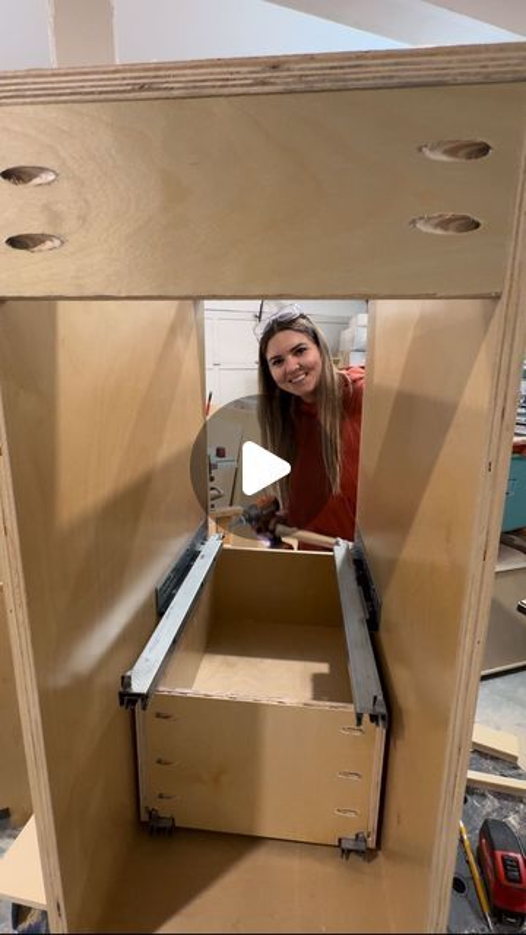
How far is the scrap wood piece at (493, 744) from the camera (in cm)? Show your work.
Endpoints: (472, 736), (519, 751)
Real size ~ 12.0 cm
Size in the image = sqrt((519 - 472)**2 + (751 - 736)**2) = 49 px
Focal length ~ 470 px
Depth = focal length * real size / size in the image = 470 * 12.0 / 49 = 115.1 cm
